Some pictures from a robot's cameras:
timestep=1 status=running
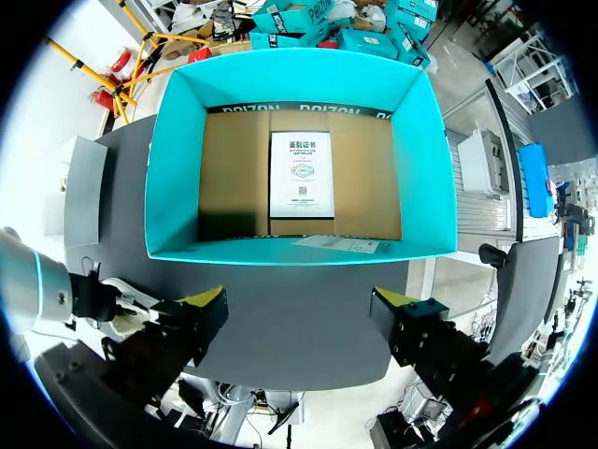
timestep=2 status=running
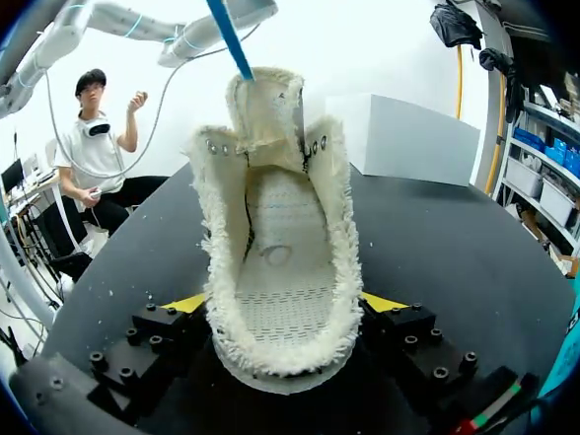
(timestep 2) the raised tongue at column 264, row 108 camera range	15 centimeters
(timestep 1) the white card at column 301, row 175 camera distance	34 centimeters
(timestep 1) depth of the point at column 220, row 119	34 centimeters
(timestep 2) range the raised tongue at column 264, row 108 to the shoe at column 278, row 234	10 centimeters
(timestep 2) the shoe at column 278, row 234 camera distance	17 centimeters
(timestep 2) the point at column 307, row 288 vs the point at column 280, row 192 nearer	the point at column 307, row 288
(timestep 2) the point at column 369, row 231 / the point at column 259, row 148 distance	13 centimeters
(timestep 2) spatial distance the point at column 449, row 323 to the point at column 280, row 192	17 centimeters
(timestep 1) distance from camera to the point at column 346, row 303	35 centimeters
